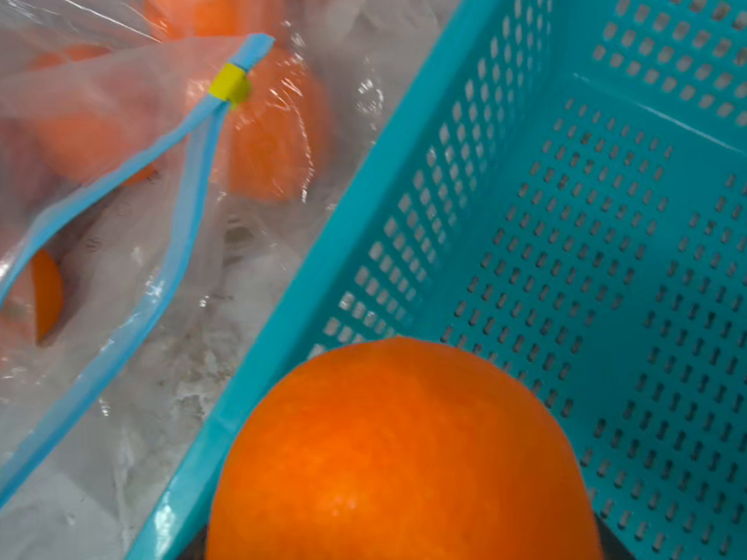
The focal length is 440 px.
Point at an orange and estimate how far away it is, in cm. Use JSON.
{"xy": [402, 526], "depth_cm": 6.1}
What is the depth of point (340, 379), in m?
0.074
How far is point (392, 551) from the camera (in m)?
0.060
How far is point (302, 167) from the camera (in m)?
0.234
